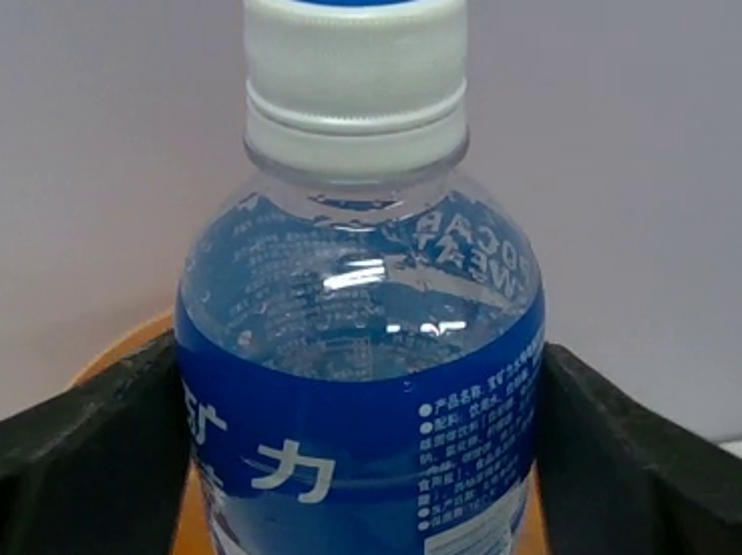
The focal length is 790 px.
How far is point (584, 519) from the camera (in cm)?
10.6
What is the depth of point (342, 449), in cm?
11.1
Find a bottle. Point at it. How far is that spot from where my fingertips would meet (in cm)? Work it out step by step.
Where the fingertips would meet: at (364, 353), depth: about 14.9 cm
Bottle: at (362, 292), depth: about 11.3 cm
Ahead = object depth - fingertip depth = 11.3 - 14.9 = -3.6 cm
Right of the fingertips: about 0.1 cm
Down from the fingertips: about -1.3 cm
Distance = sqrt(ahead^2 + right^2 + down^2) = sqrt((-3.6)^2 + 0.1^2 + (-1.3)^2) = 3.8 cm
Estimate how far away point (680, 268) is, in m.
0.436
